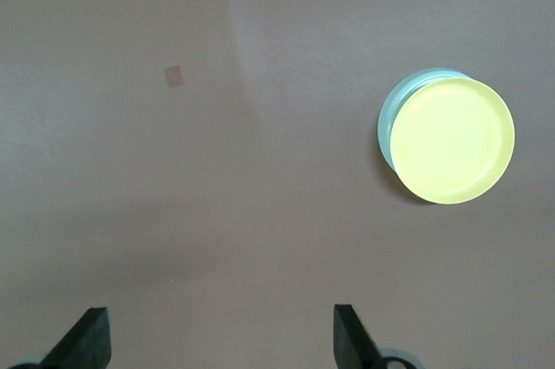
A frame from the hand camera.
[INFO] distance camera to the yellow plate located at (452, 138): 565 mm.
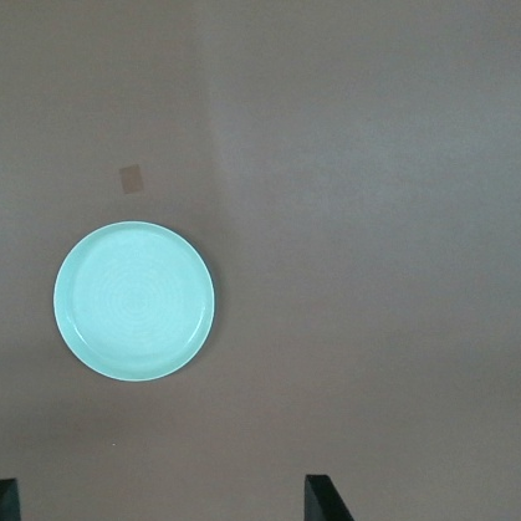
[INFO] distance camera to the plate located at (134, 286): 563 mm.
